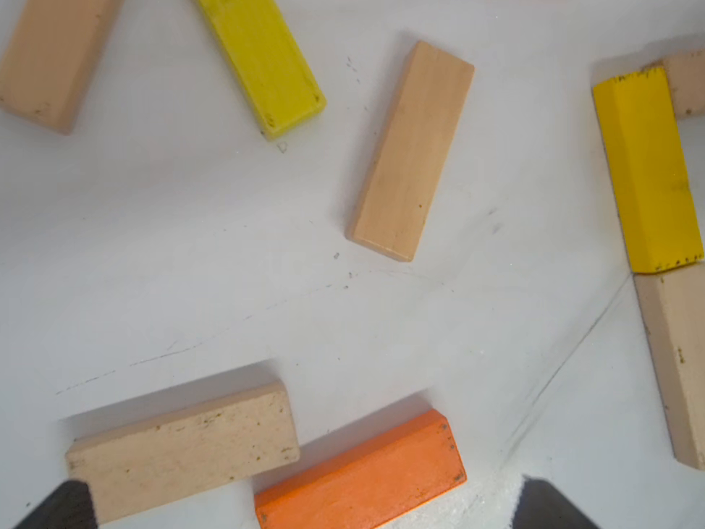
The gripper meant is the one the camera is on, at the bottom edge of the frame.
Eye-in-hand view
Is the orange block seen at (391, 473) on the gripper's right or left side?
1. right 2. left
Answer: 1
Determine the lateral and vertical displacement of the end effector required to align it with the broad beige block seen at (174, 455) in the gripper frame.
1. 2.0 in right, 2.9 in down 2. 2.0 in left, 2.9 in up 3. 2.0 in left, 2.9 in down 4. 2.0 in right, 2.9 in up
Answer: 3
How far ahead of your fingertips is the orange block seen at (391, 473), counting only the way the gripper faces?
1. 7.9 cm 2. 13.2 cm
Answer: 1
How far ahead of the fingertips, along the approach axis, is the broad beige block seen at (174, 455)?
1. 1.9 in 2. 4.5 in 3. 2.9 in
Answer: 3
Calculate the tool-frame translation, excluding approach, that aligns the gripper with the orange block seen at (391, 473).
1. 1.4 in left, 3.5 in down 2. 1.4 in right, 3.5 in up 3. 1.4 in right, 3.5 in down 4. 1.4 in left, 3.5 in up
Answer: 3
